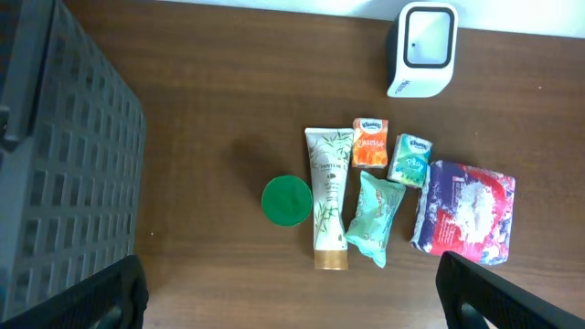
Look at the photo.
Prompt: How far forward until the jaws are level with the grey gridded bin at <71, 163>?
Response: 169 millimeters forward.

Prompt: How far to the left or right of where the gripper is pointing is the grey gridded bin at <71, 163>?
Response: From here, 201 millimeters to the left.

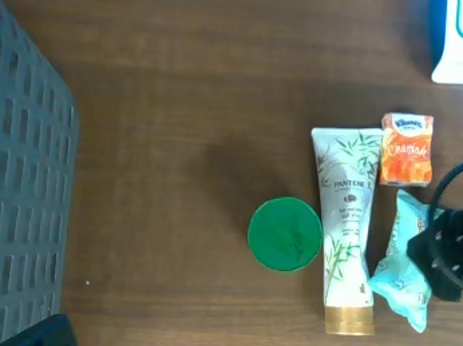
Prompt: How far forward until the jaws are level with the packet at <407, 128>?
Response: 367 millimeters forward.

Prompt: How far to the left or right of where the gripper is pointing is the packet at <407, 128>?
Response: From here, 118 millimeters to the right.

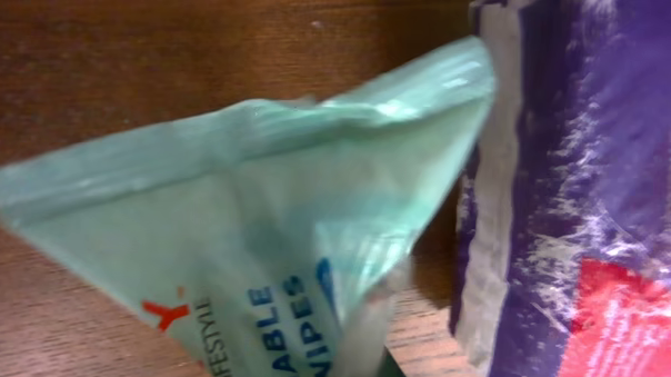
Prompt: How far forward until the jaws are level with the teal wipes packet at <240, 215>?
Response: 42 millimeters forward.

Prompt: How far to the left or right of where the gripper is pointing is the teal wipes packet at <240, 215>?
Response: From here, 26 millimeters to the left.

